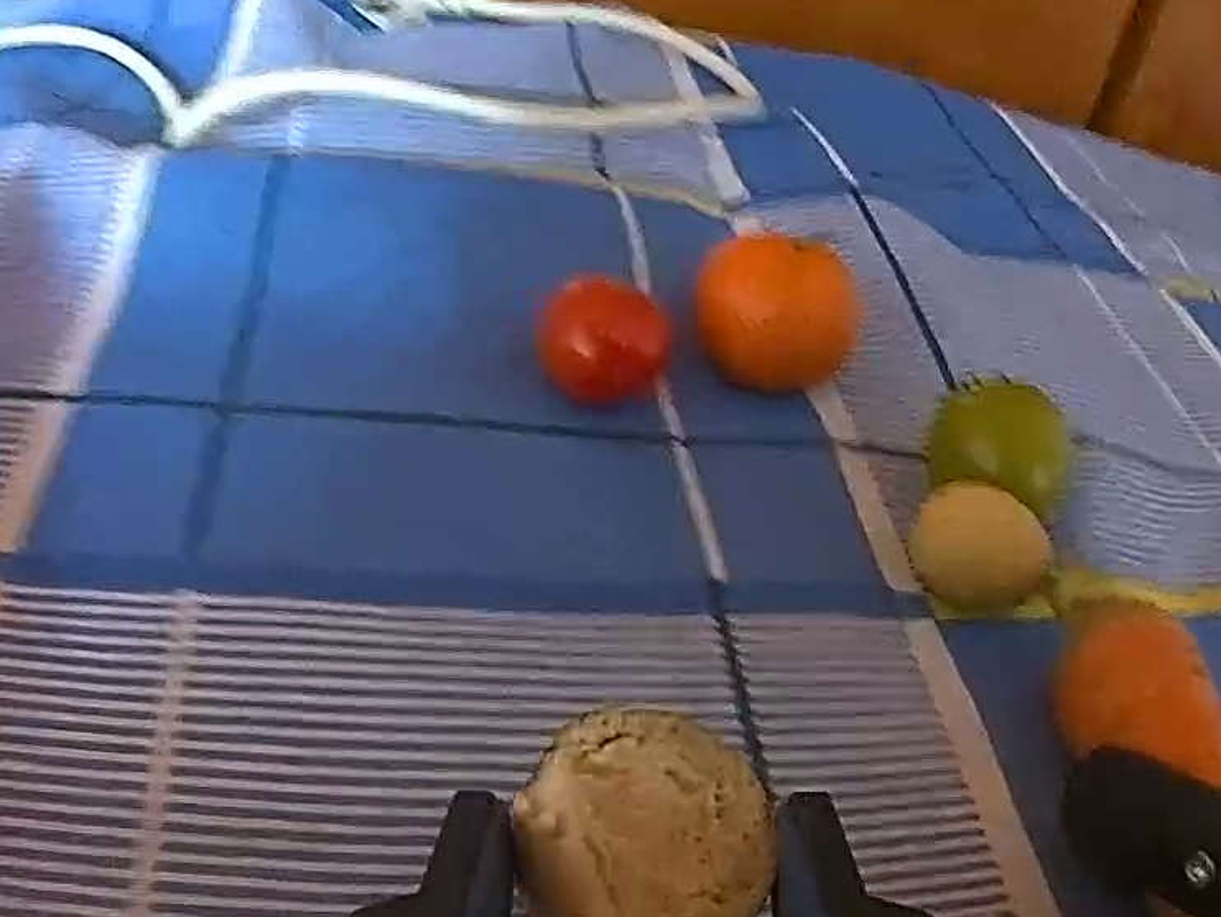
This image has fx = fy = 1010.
Which side of the orange near x=777, y=310, left or right from the camera's view, is nearer to the tan round fruit near x=978, y=547 for a hand to reach in? -> right
Which way should the tan round fruit near x=978, y=547 slide to get closer to the centre of the photo, left or right? -> left
